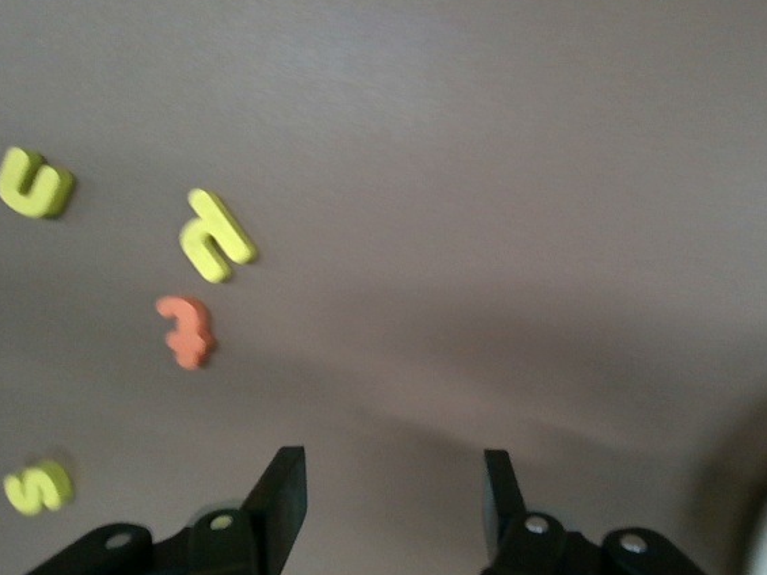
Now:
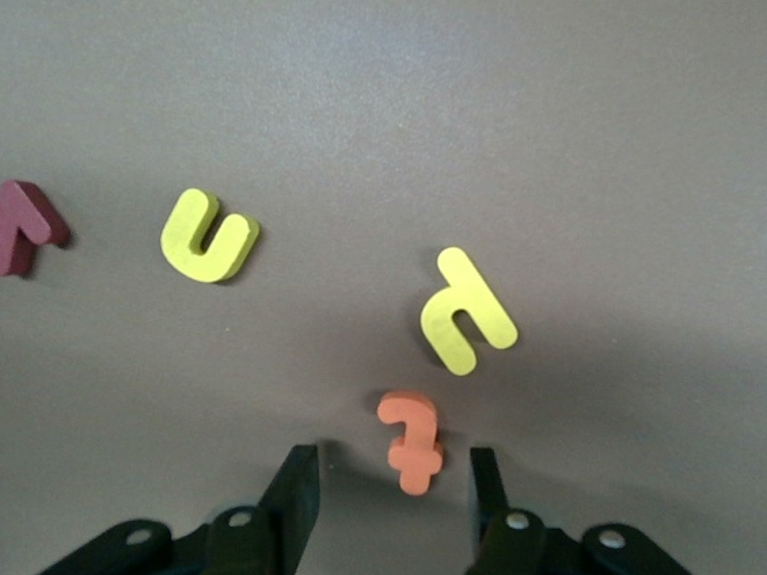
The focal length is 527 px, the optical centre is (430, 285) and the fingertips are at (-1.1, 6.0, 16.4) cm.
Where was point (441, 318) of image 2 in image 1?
[194, 240]
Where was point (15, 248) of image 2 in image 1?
out of view
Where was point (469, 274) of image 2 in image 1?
[210, 208]
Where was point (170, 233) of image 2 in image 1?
[1, 179]
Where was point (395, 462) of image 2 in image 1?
[171, 344]
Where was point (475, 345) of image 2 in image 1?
[223, 260]
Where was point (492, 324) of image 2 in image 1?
[231, 246]
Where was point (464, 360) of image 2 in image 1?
[215, 271]
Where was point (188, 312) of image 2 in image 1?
[22, 238]
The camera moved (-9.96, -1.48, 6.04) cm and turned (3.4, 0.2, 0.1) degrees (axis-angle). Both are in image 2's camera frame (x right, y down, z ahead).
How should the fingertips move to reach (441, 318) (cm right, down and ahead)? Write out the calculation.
Match in image 1: (194, 240)
Lens distortion: small
With the camera's turn undone = (194, 240) rotated by (-3.4, -0.2, -0.1) degrees = (193, 272)
Shift in x = 193 − 441 = -248 px
Pixels from centre = 193 − 430 = -237 px
Depth = (focal length × move right − pixels from centre × move ahead) ÷ shift = (527 × (-9.96) − (-237) × 6.04) ÷ (-248) = (-5248.92 − (-1431.48)) ÷ (-248) = -3817.44 ÷ (-248) = 15.4 cm
Right of the camera = (x − centre x) × depth ÷ focal length = (441 − 430) × 15.4 ÷ 527 = 0.3 cm
Down from the camera = (y − centre y) × depth ÷ focal length = (318 − 285) × 15.4 ÷ 527 = 1.0 cm
From the fingertips = (right, down, depth) − fingertips = (0.3, 1.0, 15.4) − (-1.1, 6.0, 16.4) = (1.4, -5.0, -1.0) cm
Is that point where the fingertips would close? no
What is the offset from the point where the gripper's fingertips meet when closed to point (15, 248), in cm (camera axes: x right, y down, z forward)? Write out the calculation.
Match in image 1: out of view, so can't triangulate
Depth by eye ≈ 15.8 cm
Right of the camera ≈ -12.6 cm
Down from the camera ≈ -1.1 cm
From the fingertips = (right, down, depth) − fingertips = (-12.6, -1.1, 15.8) − (-1.1, 6.0, 16.4) = (-11.5, -7.1, -0.6) cm
Is that point where the fingertips would close? no
